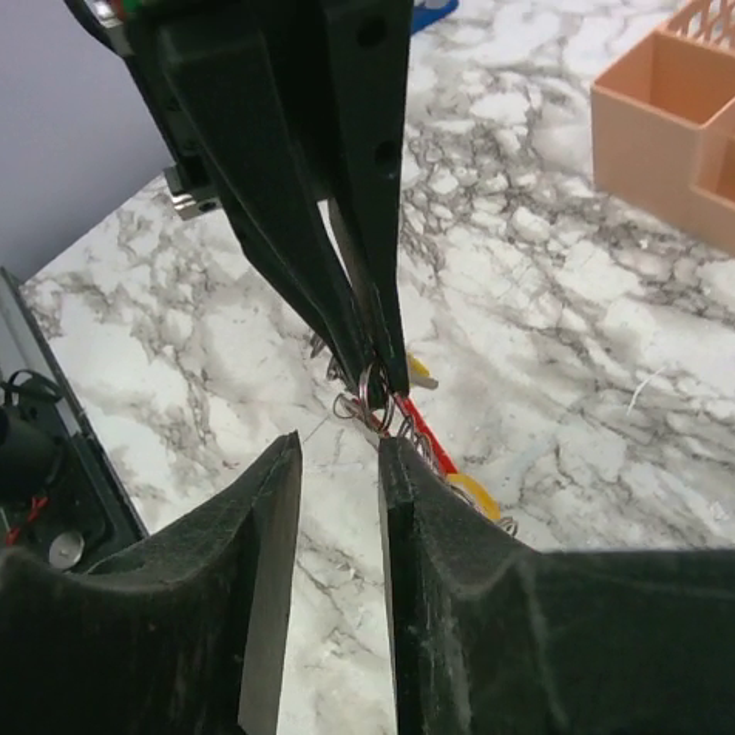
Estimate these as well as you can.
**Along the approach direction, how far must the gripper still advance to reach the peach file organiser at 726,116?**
Measured along the approach axis, the fingertips are short of the peach file organiser at 726,116 by 25.7 centimetres.

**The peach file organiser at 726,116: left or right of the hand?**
For alignment with the peach file organiser at 726,116, the direction of travel is right.

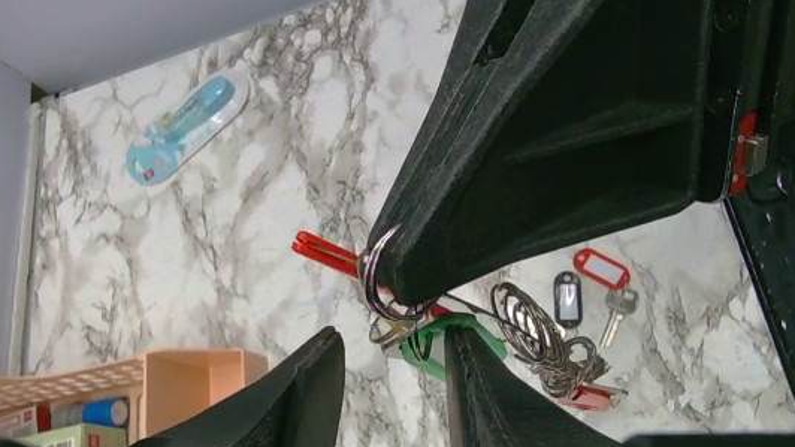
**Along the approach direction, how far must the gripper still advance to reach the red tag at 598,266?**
Measured along the approach axis, the fingertips are short of the red tag at 598,266 by 22.9 centimetres.

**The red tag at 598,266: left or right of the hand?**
For alignment with the red tag at 598,266, the direction of travel is right.

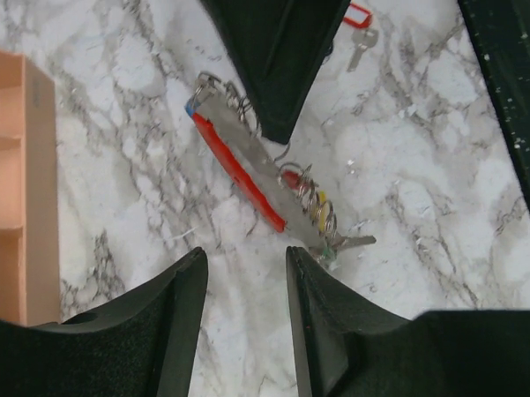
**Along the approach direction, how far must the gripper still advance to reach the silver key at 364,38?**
Measured along the approach axis, the fingertips are short of the silver key at 364,38 by 26.9 centimetres.

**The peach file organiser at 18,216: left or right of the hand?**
For alignment with the peach file organiser at 18,216, the direction of travel is left.

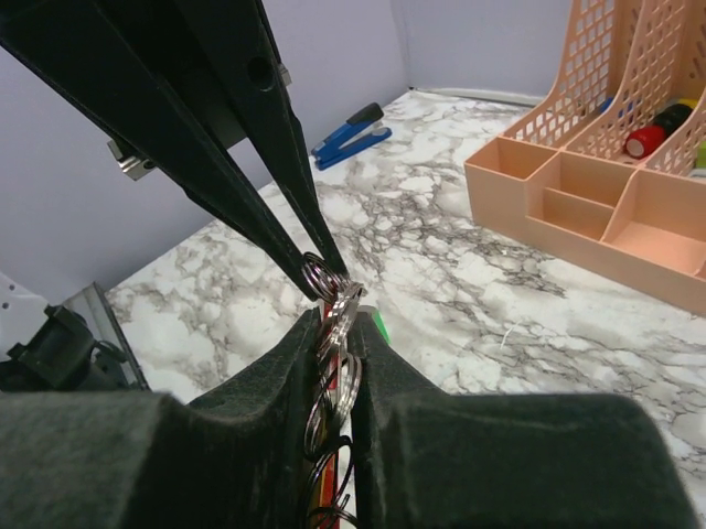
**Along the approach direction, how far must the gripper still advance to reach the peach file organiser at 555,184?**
Measured along the approach axis, the fingertips are short of the peach file organiser at 555,184 by 28.5 centimetres.

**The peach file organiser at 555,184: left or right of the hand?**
For alignment with the peach file organiser at 555,184, the direction of travel is right.

